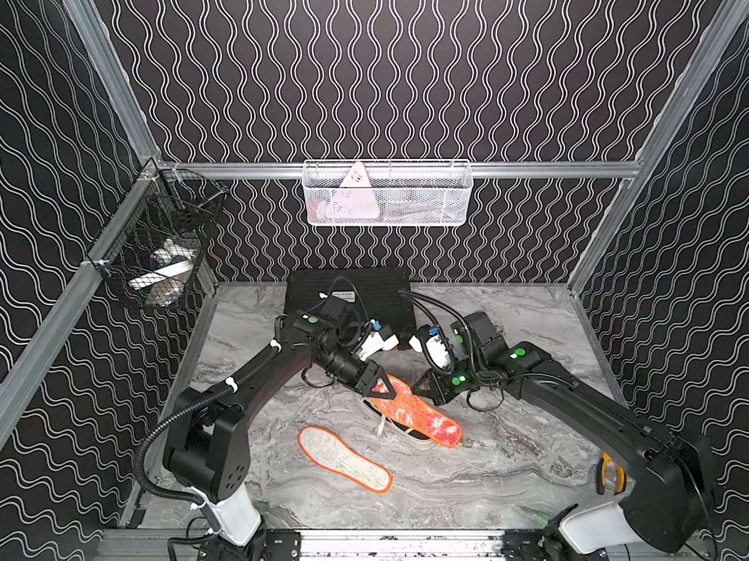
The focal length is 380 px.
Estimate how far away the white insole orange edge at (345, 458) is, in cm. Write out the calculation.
True size ≈ 24.5 cm
Edge pixels: (299, 432), (391, 485)
Size in pixels = √((391 − 299)² + (485 − 432)²) = 106 px
Depth = focal length × true size ÷ size in pixels = 380 × 24.5 ÷ 106 = 87.8 cm
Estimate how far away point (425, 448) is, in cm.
87.8
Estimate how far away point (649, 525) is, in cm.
46.7
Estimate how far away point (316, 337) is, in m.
0.60
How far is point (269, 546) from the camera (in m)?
0.76
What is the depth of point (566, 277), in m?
1.25
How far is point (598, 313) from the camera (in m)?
1.15
